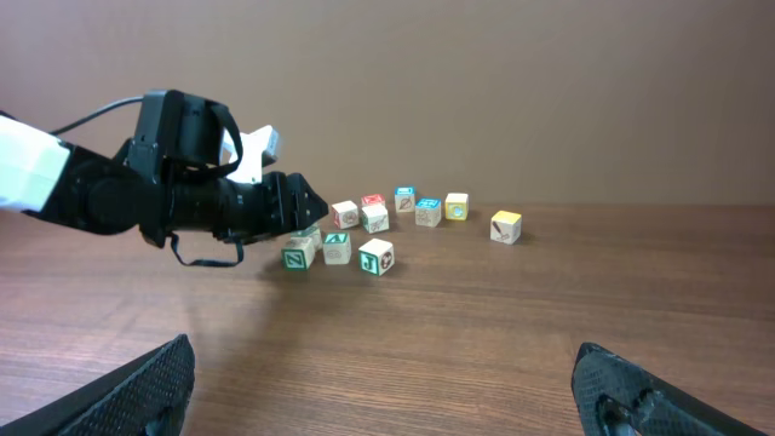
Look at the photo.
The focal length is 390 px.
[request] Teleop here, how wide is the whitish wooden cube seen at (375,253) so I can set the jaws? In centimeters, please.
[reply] 4 cm
